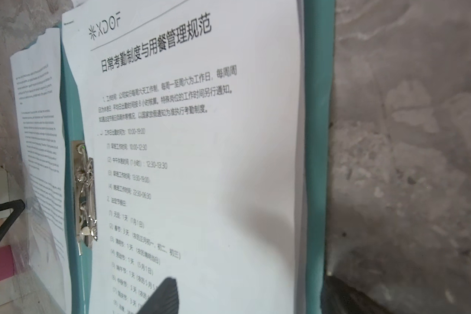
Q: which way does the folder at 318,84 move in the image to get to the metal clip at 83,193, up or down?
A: down
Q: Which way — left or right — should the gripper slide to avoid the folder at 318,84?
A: left
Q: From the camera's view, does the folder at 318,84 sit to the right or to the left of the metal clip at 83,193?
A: right
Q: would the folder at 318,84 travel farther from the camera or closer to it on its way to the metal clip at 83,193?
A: farther
